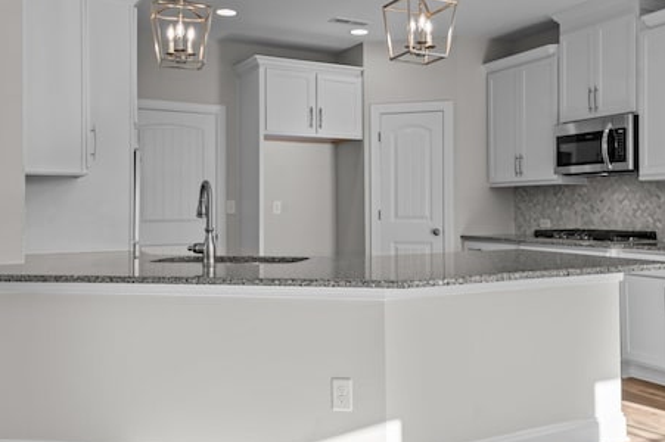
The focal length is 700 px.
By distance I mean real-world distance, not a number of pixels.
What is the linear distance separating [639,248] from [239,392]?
2791mm

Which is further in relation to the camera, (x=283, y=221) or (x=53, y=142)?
(x=283, y=221)

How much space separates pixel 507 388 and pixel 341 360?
75 cm

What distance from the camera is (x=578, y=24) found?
5137 millimetres

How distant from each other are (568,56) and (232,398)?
12.4ft

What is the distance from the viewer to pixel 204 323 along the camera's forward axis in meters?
2.84

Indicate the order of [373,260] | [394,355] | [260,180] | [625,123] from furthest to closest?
[260,180] → [625,123] → [373,260] → [394,355]

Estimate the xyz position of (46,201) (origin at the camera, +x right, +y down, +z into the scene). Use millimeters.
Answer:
(-1645, -116, 4160)

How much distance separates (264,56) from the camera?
235 inches

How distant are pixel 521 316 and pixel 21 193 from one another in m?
2.32

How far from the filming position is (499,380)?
9.58 feet

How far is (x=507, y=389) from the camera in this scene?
2.94 metres

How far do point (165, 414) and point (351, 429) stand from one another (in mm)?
763

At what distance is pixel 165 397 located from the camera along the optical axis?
289 centimetres

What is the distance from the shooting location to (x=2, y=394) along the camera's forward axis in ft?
10.0

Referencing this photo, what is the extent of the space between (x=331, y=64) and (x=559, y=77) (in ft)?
6.72

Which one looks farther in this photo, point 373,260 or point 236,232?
point 236,232

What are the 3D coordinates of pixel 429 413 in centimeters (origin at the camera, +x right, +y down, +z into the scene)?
(38, 76, 277)

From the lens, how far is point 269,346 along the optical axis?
110 inches

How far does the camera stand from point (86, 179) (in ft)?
13.6

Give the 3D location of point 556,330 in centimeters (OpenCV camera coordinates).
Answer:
(98, 48, 304)

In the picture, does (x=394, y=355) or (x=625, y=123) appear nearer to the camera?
(x=394, y=355)

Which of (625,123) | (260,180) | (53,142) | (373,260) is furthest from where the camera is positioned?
(260,180)
